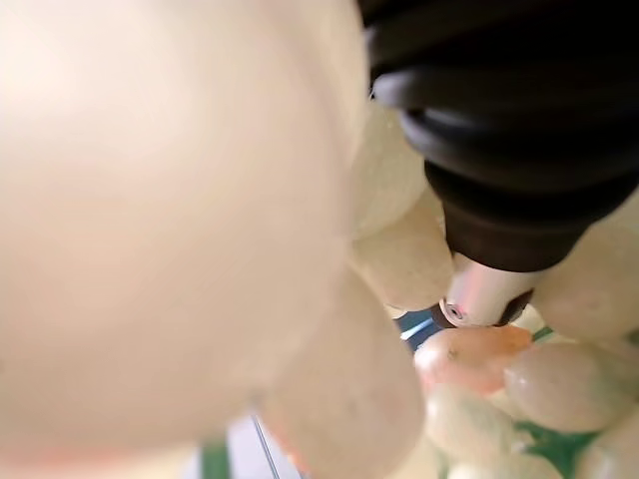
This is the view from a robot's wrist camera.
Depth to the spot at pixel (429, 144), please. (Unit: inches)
approx. 2.5 inches
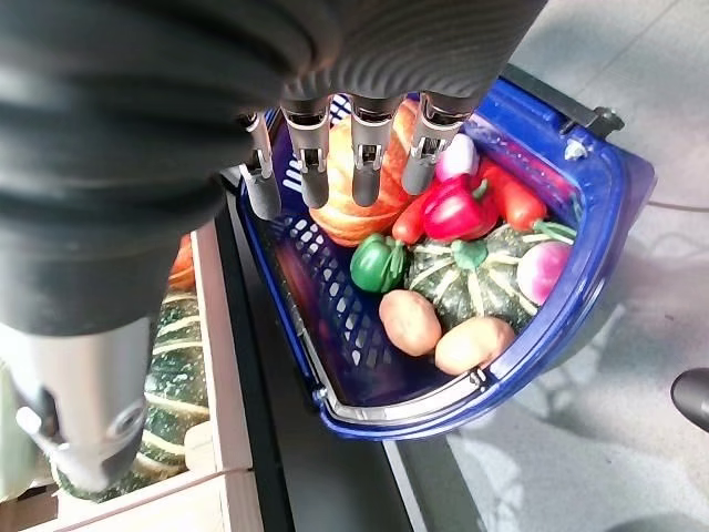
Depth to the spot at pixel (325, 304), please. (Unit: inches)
approx. 17.3 inches
